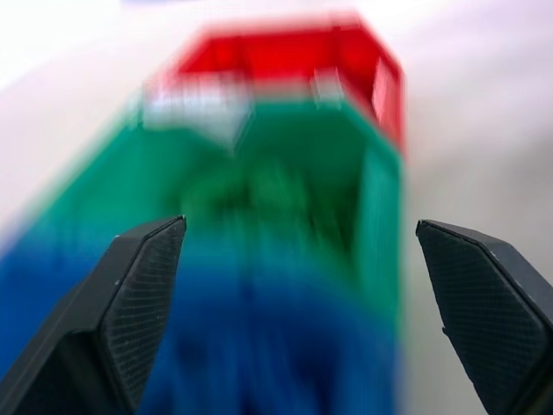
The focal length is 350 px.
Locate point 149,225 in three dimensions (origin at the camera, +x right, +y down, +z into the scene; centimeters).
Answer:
(-3.2, 0.5, 8.7)

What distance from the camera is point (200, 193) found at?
0.225m

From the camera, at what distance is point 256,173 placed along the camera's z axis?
8.82 inches

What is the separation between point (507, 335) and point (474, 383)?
1.7 cm

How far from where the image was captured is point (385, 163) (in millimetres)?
196

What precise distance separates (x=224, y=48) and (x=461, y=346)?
1.003ft

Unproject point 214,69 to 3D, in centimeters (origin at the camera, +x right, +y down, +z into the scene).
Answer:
(-5.7, -12.9, 32.1)

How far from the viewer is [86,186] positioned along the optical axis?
0.615ft

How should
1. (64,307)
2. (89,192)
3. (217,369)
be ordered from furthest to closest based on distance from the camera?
1. (89,192)
2. (217,369)
3. (64,307)

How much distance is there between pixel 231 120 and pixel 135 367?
0.532 feet

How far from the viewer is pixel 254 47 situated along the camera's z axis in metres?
0.307

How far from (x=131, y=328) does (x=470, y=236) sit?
0.075 metres

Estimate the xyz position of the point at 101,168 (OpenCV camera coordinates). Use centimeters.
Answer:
(-9.9, -2.2, 19.6)

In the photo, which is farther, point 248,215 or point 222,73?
point 222,73

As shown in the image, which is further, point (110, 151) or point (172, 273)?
point (110, 151)

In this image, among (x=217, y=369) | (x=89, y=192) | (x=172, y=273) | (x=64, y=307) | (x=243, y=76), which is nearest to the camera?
(x=64, y=307)

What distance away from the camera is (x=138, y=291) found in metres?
0.069

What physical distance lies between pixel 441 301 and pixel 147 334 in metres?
0.071

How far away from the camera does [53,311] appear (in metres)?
0.060

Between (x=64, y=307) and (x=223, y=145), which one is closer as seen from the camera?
(x=64, y=307)

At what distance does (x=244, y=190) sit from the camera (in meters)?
0.222

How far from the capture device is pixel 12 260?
0.136 m
